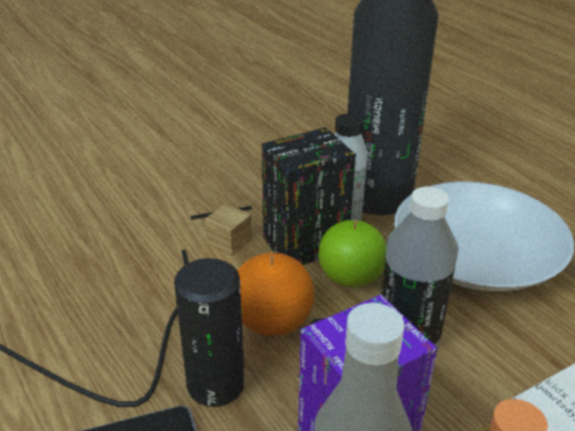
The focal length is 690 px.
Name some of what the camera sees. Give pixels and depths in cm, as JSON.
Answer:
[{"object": "can", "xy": [210, 330], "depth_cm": 55.0}, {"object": "bottle", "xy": [363, 426], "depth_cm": 39.8}]

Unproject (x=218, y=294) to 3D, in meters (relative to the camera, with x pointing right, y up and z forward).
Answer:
(-0.054, -0.061, 0.534)

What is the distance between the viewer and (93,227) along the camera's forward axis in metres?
0.820

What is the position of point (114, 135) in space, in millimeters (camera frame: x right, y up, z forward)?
(-252, 117, 998)

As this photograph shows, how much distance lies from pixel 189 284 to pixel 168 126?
0.521 m

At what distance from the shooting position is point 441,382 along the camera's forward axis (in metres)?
0.638

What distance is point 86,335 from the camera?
67.8 centimetres

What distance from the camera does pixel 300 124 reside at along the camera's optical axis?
1.026 metres

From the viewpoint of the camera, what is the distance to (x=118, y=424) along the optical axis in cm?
58.5

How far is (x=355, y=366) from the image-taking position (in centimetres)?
38.1

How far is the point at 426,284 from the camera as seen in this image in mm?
602

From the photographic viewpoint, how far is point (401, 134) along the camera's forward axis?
0.781m

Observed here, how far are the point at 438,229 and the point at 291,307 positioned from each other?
152 millimetres

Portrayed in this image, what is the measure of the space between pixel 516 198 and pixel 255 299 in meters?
0.355
